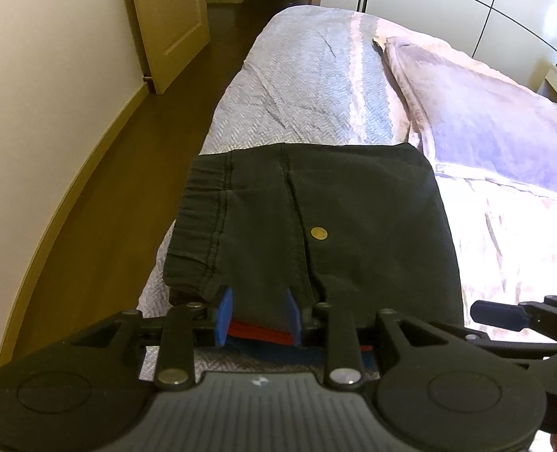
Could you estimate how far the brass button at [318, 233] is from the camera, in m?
The depth is 0.254 metres.
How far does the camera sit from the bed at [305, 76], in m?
That's 0.602 metres.
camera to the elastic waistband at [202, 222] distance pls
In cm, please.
I'd say 26.1 centimetres.
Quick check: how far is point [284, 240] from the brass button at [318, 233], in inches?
Straight line: 1.2 inches.
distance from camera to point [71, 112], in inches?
I'd estimate 39.5 inches.
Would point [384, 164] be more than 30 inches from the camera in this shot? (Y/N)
N
